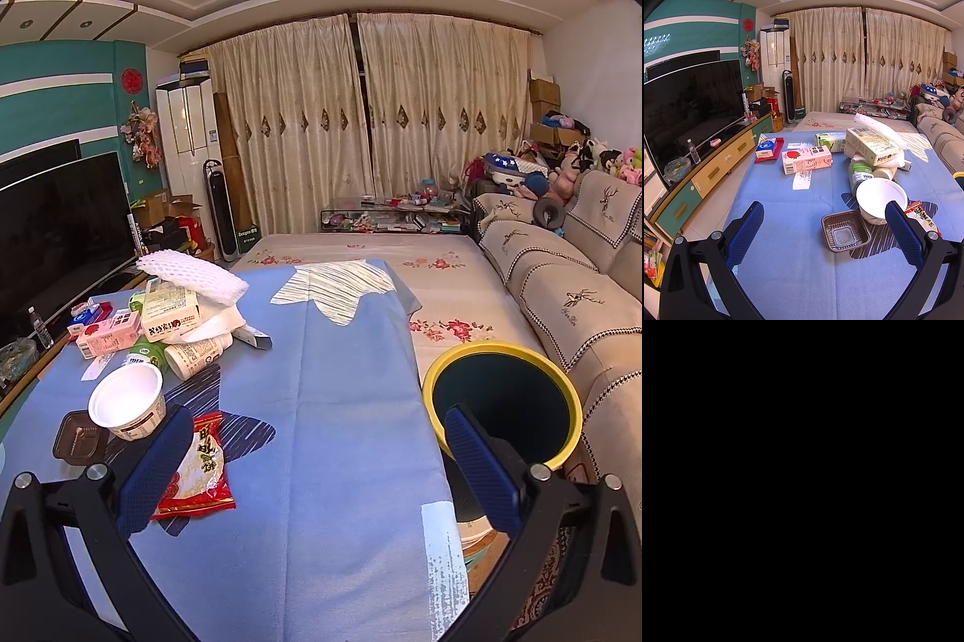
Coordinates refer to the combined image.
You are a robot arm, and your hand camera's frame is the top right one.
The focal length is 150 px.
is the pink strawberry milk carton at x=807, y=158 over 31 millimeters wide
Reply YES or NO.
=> YES
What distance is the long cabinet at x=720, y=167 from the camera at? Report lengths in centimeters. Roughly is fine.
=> 129 centimeters
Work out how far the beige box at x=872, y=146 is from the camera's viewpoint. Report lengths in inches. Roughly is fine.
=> 12 inches
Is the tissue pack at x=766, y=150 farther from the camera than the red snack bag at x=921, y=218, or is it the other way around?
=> the tissue pack
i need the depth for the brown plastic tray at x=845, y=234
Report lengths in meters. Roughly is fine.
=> 0.24 meters
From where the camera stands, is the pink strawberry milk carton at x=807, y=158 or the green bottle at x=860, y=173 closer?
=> the green bottle
